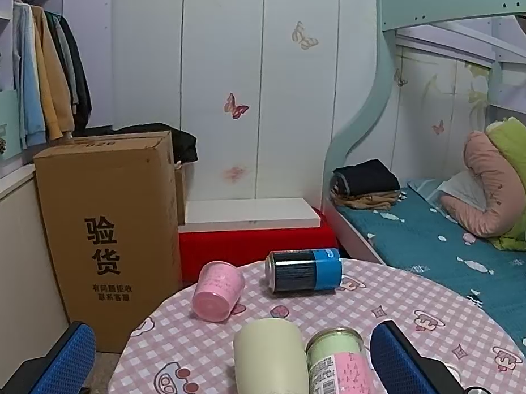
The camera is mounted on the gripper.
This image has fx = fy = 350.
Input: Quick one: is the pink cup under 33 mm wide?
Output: no
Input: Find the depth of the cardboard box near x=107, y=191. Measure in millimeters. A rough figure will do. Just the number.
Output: 1054
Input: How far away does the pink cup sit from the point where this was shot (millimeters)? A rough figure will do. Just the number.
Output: 473
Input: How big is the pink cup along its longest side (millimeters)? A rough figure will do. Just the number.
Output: 87
